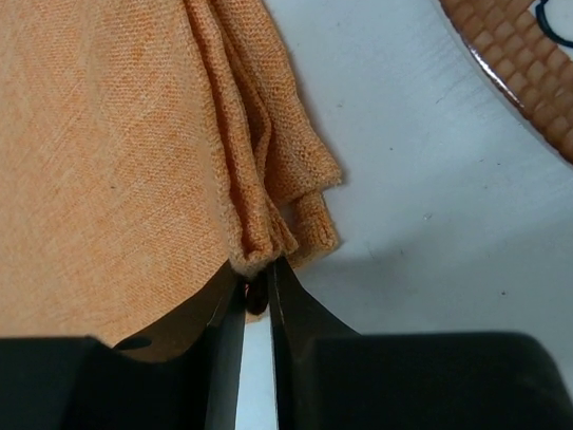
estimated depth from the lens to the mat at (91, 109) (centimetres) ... 19
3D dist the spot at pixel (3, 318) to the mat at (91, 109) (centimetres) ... 27
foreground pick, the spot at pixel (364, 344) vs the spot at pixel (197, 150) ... spot at pixel (364, 344)
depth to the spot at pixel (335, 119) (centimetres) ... 13
